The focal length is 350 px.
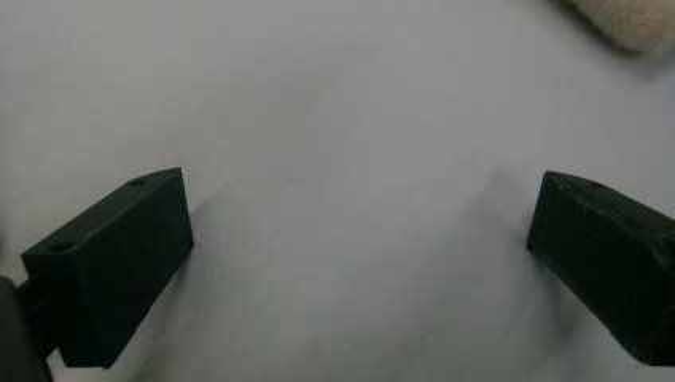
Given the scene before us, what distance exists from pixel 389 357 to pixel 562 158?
0.269 feet

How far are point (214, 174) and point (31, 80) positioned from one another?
75 millimetres

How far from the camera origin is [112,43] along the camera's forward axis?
123 millimetres

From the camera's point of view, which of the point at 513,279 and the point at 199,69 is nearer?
the point at 513,279

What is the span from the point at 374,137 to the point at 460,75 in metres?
0.041

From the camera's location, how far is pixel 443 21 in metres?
0.132

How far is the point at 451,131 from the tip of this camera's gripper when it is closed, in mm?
35

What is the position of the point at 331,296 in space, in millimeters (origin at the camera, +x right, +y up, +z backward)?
(-2, -28, -90)

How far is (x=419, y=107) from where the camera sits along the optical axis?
116 millimetres

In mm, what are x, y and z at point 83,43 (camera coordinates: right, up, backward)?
(-91, 53, -123)

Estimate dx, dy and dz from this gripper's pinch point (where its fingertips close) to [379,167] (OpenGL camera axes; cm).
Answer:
(0.3, 0.9, 0.5)

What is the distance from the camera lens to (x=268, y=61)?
0.399 feet

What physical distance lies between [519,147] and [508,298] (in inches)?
1.91

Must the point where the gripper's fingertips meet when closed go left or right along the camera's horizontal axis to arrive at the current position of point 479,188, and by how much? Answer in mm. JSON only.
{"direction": "right", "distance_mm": 33}

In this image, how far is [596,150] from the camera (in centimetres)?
11.1

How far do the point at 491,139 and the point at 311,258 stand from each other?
6.9cm

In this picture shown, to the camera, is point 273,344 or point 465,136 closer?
point 273,344

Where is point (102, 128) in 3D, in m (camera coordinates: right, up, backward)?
(-0.075, 0.020, -0.109)

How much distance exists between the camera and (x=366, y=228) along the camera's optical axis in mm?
98

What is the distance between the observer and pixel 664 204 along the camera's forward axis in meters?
0.104

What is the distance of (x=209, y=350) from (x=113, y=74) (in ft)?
0.319

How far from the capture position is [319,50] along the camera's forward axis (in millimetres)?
124

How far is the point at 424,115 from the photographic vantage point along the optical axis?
0.114m

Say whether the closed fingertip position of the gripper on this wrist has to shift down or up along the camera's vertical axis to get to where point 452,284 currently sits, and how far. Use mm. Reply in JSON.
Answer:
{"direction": "down", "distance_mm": 23}
